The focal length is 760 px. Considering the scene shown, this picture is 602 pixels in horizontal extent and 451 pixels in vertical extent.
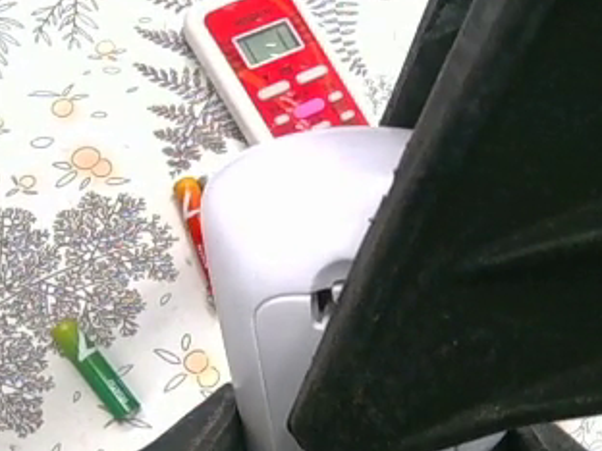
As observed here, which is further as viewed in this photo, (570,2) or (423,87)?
(423,87)

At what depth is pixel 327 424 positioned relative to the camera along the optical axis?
0.10m

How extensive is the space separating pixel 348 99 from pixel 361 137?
0.24 metres

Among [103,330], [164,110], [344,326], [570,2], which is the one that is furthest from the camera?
[164,110]

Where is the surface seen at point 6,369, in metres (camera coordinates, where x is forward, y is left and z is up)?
(0.291, 0.109, -0.054)

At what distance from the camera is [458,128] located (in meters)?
0.08

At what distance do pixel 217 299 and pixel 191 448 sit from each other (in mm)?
22

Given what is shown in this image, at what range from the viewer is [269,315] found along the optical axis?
10.4 centimetres

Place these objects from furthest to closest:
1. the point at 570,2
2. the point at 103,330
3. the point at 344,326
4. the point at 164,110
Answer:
the point at 164,110, the point at 103,330, the point at 344,326, the point at 570,2

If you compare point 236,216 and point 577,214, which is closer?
point 577,214

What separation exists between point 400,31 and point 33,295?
0.678 ft

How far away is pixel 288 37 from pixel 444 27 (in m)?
0.25

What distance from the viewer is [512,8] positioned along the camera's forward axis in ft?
0.22

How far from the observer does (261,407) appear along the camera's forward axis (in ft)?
0.37

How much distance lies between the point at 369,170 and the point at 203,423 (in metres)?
0.05

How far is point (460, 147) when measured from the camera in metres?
0.08

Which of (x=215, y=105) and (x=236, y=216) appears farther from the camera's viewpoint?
(x=215, y=105)

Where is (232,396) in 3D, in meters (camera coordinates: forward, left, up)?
(0.138, 0.012, -0.031)

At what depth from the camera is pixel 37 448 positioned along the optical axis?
28.3cm

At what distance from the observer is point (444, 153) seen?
0.256 feet

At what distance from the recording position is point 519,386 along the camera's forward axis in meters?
0.09

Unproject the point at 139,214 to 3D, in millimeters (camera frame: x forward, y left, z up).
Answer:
(321, 65, 4)

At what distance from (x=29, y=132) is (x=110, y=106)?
0.111 ft
